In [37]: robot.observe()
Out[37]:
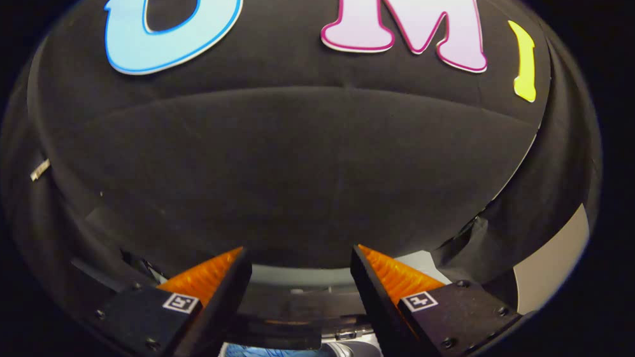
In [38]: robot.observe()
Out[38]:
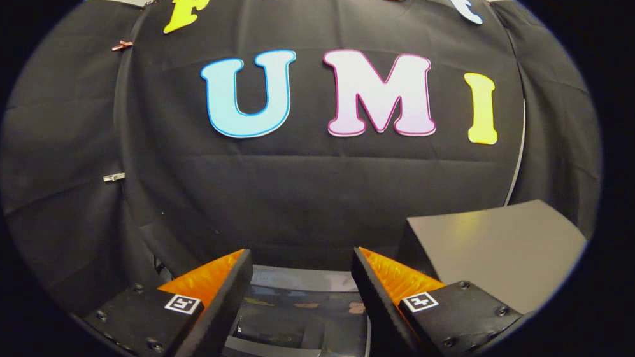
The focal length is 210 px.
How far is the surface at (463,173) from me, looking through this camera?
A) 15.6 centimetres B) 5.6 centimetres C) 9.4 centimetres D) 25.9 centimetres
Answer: D
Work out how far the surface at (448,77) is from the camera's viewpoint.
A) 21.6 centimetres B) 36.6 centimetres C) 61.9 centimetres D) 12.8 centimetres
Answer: A
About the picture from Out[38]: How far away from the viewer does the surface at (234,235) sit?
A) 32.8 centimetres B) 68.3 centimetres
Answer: A
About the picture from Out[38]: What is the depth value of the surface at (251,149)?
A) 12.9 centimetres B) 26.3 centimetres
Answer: B
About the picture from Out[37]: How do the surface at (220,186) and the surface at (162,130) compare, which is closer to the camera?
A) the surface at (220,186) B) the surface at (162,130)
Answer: B
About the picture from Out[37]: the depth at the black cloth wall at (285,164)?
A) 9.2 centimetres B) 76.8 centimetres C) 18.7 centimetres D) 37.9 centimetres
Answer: D
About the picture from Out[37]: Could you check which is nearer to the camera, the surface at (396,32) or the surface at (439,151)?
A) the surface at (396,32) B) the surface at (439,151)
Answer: A
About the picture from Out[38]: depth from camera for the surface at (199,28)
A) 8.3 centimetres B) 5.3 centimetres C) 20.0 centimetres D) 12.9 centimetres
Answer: C
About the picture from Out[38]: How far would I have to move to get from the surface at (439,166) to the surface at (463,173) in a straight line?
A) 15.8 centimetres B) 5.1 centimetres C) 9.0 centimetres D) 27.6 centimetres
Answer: B
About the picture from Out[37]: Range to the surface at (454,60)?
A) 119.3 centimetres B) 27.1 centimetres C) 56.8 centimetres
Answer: B
